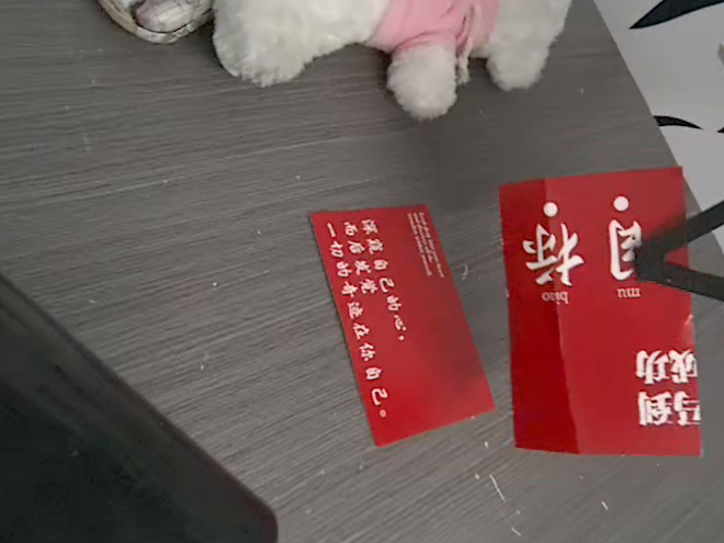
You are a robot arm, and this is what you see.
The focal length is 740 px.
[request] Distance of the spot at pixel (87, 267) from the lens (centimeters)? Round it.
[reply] That's 38 cm.
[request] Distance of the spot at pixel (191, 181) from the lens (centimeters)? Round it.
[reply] That's 43 cm.
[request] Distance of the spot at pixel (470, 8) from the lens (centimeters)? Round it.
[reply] That's 53 cm.
